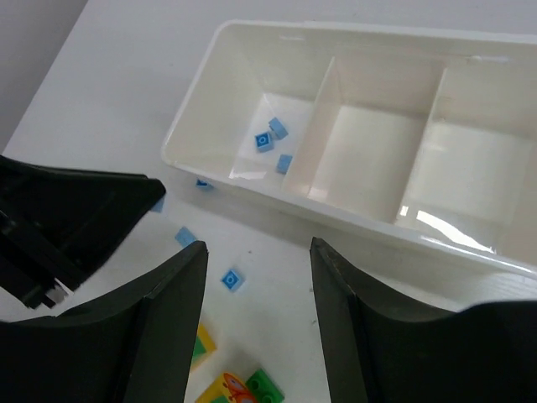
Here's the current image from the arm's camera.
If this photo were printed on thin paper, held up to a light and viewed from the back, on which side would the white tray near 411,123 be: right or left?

left

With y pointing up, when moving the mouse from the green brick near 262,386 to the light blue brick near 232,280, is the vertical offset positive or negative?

positive

